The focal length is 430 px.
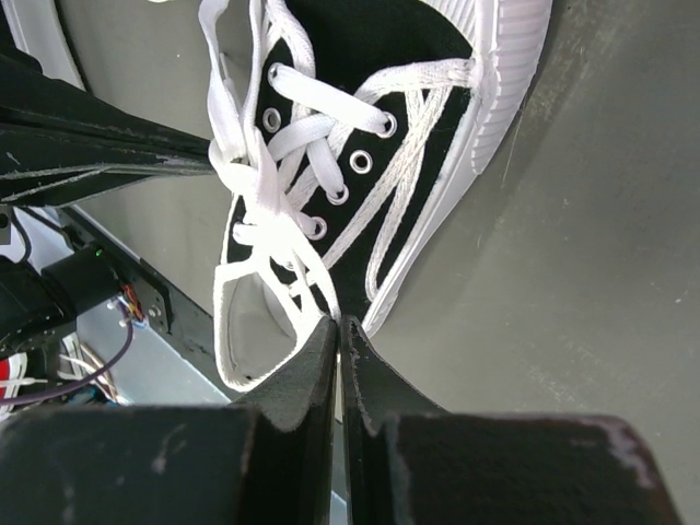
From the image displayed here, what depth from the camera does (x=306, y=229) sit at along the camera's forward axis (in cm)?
15.4

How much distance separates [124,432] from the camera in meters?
0.032

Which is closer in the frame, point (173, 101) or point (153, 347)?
point (173, 101)

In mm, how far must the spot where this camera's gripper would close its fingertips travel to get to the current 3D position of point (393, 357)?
139

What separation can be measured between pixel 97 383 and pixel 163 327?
0.484 m

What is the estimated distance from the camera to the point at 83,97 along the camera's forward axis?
13.9 cm

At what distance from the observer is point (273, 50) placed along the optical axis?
151mm

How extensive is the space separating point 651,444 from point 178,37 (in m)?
0.327

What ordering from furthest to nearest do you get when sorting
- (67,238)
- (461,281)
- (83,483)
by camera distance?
1. (67,238)
2. (461,281)
3. (83,483)

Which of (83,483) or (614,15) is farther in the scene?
(614,15)

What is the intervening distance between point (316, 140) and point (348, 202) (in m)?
0.025

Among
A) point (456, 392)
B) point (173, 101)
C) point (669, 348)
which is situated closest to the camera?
point (669, 348)

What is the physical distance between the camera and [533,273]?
0.623 feet

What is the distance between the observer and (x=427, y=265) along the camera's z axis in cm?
22.3

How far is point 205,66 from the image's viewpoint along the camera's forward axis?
24.6 cm

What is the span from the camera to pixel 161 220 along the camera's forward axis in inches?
14.89

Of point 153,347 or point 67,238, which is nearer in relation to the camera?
point 67,238

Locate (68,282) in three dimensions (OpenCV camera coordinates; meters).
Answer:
(-0.292, 0.017, 0.441)

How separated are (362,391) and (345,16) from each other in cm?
11.9

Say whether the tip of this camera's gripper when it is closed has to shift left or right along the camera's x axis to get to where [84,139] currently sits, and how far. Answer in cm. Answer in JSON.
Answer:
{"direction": "left", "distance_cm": 8.6}

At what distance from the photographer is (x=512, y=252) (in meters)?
0.190

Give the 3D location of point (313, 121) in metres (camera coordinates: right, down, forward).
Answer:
(-0.013, -0.051, 0.150)

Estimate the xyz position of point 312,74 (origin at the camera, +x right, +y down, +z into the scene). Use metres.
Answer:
(-0.013, -0.065, 0.146)

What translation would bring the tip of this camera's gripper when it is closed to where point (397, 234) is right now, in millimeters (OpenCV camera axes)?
(22, -32, 17)

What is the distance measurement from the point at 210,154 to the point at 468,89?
0.090 m

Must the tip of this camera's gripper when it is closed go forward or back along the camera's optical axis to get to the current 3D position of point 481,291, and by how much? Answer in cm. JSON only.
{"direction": "forward", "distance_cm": 6.2}

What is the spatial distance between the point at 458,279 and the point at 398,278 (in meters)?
0.038
